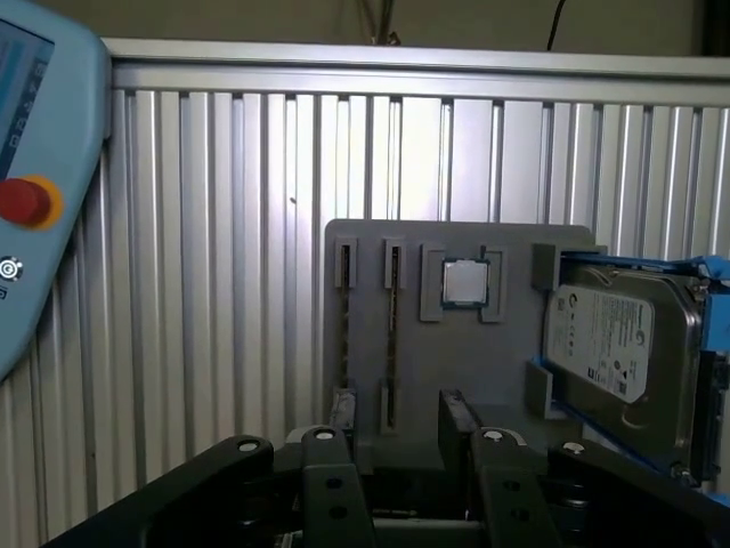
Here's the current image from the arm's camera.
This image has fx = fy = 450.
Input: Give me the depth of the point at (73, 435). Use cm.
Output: roughly 35.6 cm
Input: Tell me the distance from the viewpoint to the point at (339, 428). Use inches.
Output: roughly 4.6 in
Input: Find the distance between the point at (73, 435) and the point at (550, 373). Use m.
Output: roughly 0.371 m
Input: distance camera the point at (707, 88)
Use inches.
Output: roughly 13.7 in
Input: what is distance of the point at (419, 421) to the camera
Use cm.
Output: roughly 35.6 cm
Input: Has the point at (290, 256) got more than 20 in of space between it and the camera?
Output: no
